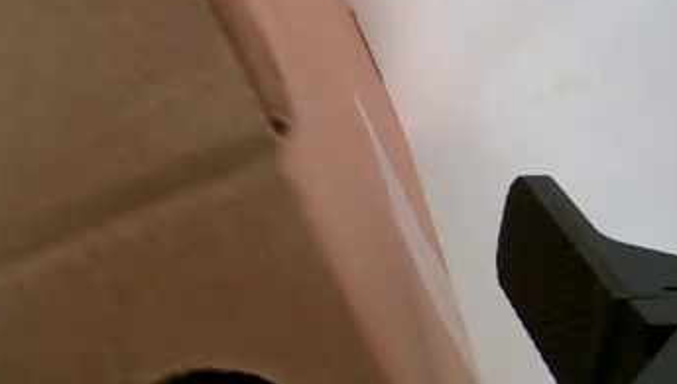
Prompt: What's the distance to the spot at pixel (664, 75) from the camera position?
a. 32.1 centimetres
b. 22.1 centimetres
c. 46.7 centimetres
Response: a

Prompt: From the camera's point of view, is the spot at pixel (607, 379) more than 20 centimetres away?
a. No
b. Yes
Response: a

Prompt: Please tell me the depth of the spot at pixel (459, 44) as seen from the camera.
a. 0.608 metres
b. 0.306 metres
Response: b

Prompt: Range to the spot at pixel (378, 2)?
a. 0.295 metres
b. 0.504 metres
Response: a

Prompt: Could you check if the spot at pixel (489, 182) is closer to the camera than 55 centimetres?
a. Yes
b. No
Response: a

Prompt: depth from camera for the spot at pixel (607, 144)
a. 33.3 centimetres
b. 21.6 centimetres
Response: a

